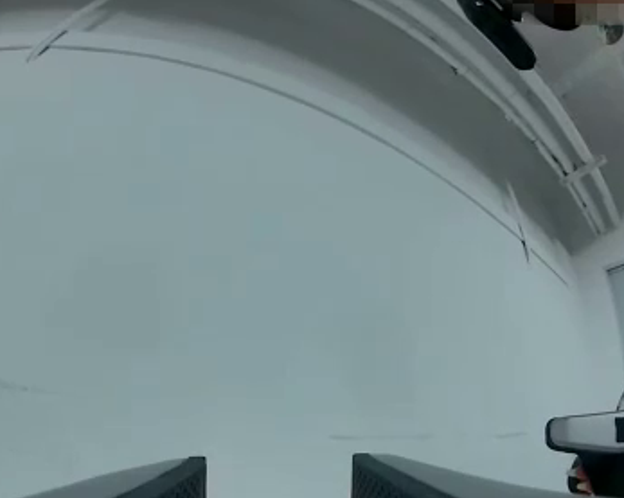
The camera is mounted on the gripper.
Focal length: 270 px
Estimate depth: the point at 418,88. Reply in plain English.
The photo places the point at 418,88 at a depth of 183.1 centimeters.
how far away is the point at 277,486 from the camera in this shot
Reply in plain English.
Measured from the camera, the point at 277,486 is 39.2 centimeters away.
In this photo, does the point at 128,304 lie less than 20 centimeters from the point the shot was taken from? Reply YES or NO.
NO.
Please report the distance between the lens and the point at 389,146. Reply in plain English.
The range from the camera to the point at 389,146 is 116.5 centimeters.
